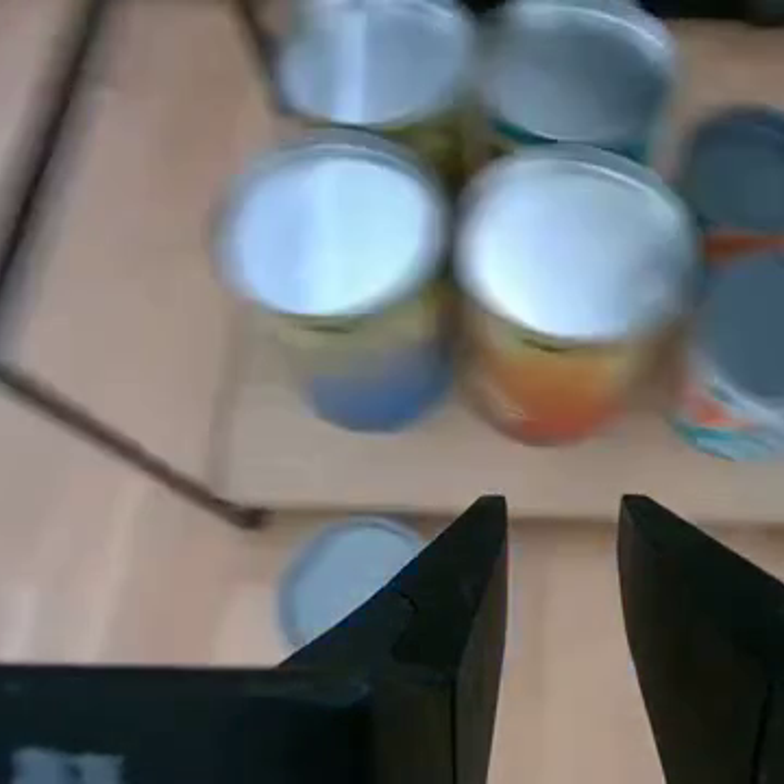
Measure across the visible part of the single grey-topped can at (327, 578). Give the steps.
Real size ≈ 5.8 cm
Edge pixels: (279, 618), (395, 523)
Size in pixels = √((395 - 279)² + (618 - 523)²) = 150 px
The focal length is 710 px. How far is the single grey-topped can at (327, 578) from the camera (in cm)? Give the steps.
Distance from the camera = focal length × real size / size in pixels = 710 × 5.8 / 150 = 27.5 cm
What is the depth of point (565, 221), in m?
0.216
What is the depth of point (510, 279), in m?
0.209
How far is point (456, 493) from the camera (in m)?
0.282
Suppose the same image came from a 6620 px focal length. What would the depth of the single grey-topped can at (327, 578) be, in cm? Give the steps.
Distance from the camera = focal length × real size / size in pixels = 6620 × 5.8 / 150 = 256.0 cm
